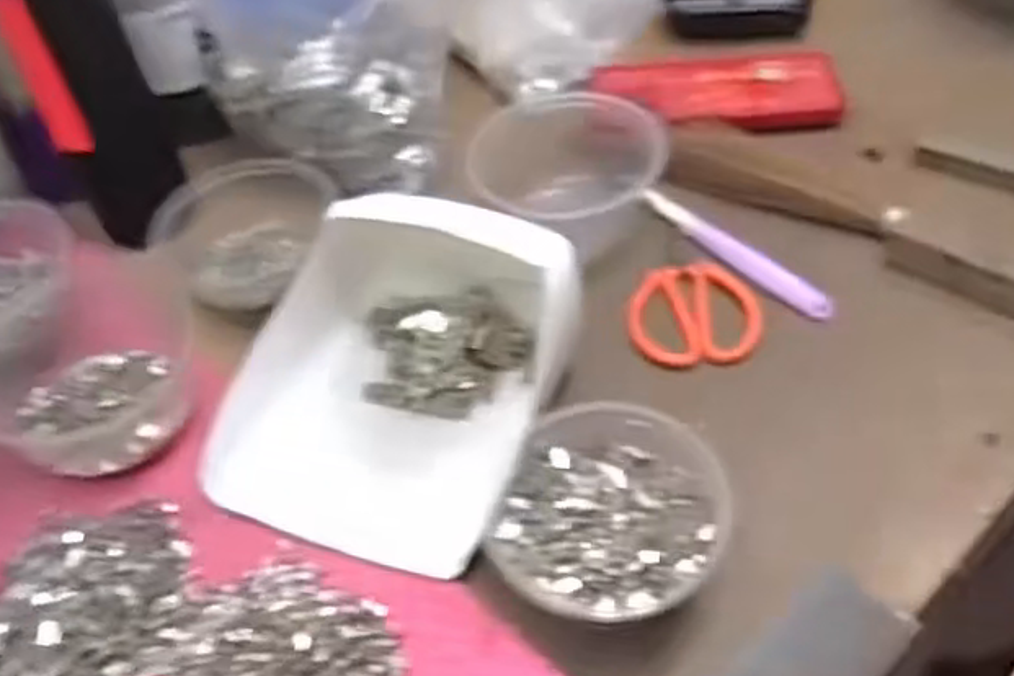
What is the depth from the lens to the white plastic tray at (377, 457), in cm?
52.6
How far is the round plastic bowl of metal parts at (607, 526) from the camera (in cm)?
46.5
